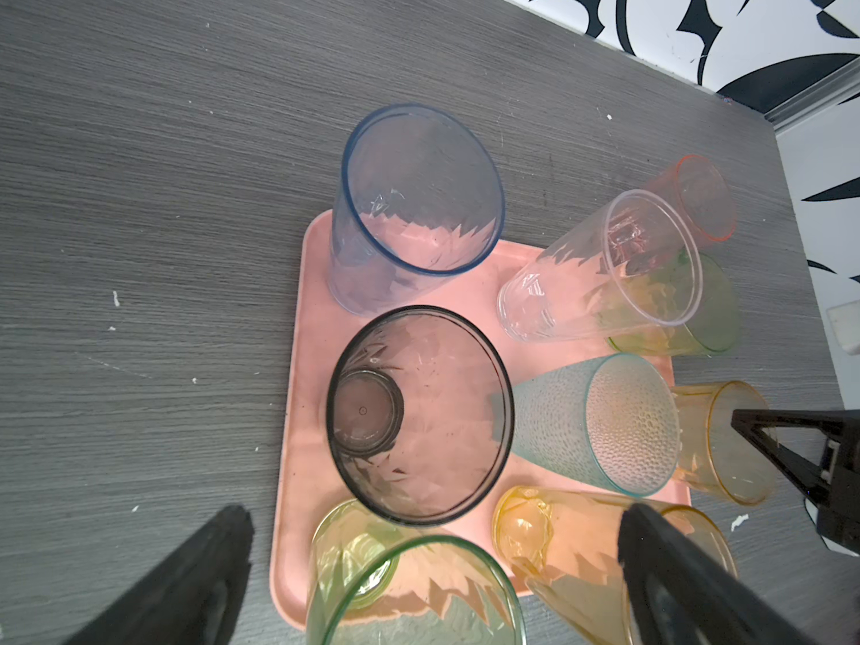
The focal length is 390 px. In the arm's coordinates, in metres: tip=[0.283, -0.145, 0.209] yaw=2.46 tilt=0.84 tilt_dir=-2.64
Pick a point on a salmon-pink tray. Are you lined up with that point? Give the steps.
Salmon-pink tray: pixel (313, 490)
Going straight down, the gripper lands at: (369, 497)
Error right in the picture: about -0.003 m
Error up in the picture: about -0.012 m
Picture right, in the arm's axes = (cos(yaw), sin(yaw)) = (cos(2.46), sin(2.46)) = (-0.777, 0.630)
Picture up, in the arm's axes = (-sin(yaw), cos(yaw)) = (-0.630, -0.777)
Move = error right * picture right + error up * picture up = -0.003 * (-0.777, 0.630) + (-0.012) * (-0.630, -0.777) = (0.010, 0.007) m
Goal = tip + move = (0.283, -0.145) + (0.010, 0.007) = (0.293, -0.138) m
Distance to move = sqrt(0.010^2 + 0.007^2) = 0.012 m
Lined up (within 0.02 m)? 0.012 < 0.02, so yes
